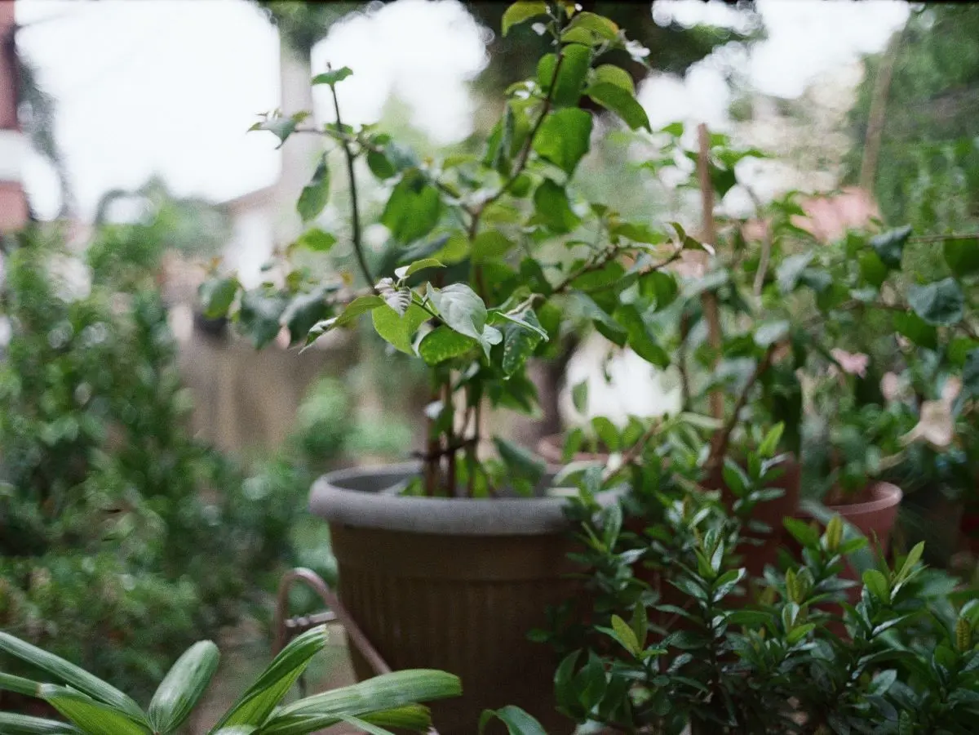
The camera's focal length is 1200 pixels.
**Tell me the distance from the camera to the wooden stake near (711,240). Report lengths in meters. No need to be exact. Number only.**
1.5

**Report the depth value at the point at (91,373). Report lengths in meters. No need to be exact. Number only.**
1.9

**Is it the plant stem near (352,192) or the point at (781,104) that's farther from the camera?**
point at (781,104)

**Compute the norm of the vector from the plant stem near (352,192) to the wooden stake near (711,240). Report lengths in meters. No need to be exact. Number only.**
0.5

